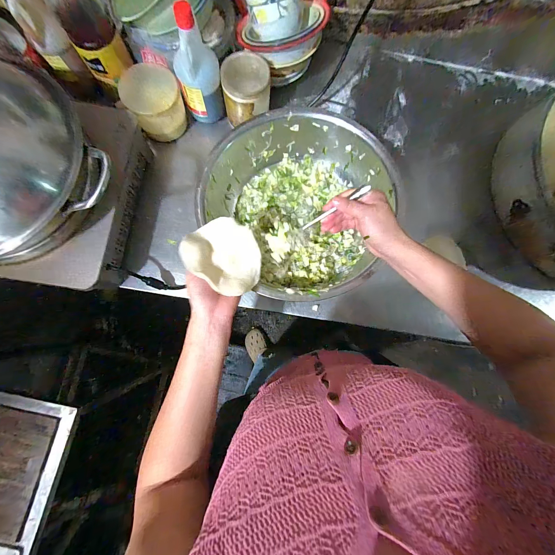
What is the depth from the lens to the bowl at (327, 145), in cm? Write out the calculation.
Edge pixels: (195, 203), (396, 203)
True span across the line of sight ~ 41.0 cm
Span in the image = 396 - 195 = 201 px
Focal length ~ 270 px
Depth = focal length * true span / span in the image = 270 * 41.0 / 201 = 55.1 cm
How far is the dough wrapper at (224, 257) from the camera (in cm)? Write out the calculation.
Edge pixels: (179, 254), (261, 254)
True span across the line of sight ~ 12.7 cm
Span in the image = 261 - 179 = 82 px
Depth = focal length * true span / span in the image = 270 * 12.7 / 82 = 41.8 cm
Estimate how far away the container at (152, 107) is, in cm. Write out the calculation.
Edge pixels: (154, 63), (154, 140)
True span across the line of sight ~ 16.6 cm
Span in the image = 140 - 63 = 77 px
Depth = focal length * true span / span in the image = 270 * 16.6 / 77 = 58.2 cm
